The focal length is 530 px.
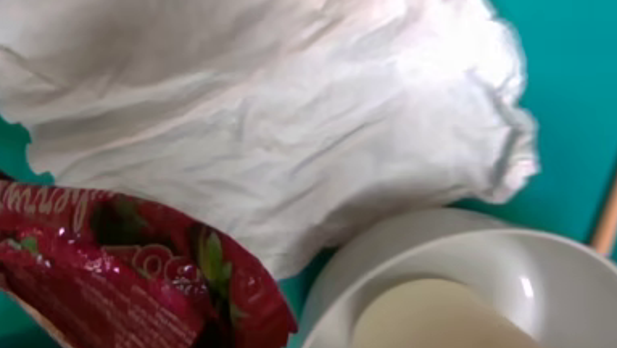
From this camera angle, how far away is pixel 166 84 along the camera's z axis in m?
0.17

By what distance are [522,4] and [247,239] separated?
0.410 feet

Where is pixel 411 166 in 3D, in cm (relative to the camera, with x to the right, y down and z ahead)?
(3.6, -0.3, 19.2)

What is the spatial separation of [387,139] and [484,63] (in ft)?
0.13

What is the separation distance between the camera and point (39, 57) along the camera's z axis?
0.16 m

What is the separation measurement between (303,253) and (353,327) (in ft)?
0.11

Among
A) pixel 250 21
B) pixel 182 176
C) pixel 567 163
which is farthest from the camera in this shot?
pixel 567 163

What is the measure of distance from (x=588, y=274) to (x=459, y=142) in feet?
0.19

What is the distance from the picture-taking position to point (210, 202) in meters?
0.19

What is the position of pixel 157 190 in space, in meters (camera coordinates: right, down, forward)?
(-0.055, 0.006, 0.183)

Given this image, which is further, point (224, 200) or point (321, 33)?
point (224, 200)

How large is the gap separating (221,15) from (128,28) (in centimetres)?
3.1

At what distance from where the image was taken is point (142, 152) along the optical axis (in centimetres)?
17.6

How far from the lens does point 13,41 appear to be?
16.1 cm

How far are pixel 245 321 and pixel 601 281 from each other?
13.6 cm

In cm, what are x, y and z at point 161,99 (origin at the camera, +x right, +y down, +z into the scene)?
(-4.9, -2.5, 16.9)

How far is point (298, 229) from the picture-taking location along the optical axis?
195mm

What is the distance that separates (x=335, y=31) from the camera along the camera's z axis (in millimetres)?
164

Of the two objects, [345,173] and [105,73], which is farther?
[345,173]

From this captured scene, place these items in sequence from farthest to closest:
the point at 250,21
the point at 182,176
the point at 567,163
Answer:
1. the point at 567,163
2. the point at 182,176
3. the point at 250,21

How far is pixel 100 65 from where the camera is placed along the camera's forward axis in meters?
0.17

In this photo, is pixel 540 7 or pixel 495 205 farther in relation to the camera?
pixel 495 205

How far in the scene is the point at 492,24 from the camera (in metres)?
0.17
